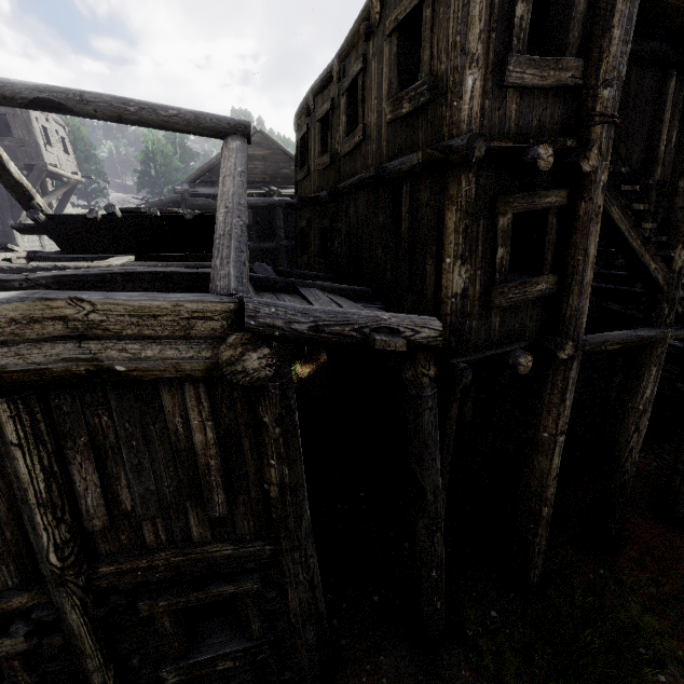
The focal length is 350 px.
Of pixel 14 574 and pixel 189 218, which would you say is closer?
pixel 14 574

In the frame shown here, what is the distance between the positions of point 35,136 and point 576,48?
22.3 metres

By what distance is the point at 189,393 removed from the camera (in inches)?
143

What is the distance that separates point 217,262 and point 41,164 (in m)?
19.8

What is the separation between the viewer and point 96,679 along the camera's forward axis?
4.02 metres

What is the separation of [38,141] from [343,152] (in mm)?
18029

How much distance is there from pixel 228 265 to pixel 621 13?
594 centimetres

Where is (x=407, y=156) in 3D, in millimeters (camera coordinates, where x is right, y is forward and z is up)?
(999, 5291, 2840)

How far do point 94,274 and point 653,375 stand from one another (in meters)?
9.85

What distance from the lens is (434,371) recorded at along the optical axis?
4689 millimetres

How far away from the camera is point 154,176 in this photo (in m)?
31.7

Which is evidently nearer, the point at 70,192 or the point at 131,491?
the point at 131,491

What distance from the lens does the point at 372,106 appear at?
6.36m

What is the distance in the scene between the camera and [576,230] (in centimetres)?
519

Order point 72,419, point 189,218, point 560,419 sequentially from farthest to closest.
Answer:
1. point 189,218
2. point 560,419
3. point 72,419

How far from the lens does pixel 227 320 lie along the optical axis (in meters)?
3.54

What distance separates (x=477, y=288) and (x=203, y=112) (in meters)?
6.17

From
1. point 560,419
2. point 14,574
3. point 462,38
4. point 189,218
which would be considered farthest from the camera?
point 189,218

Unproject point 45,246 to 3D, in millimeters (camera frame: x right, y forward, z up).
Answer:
(-17097, 19843, 5515)

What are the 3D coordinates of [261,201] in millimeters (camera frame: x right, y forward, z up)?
(-4256, 18210, 7447)

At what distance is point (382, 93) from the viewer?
5953 millimetres

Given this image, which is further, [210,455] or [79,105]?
[79,105]

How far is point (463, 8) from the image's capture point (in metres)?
4.01
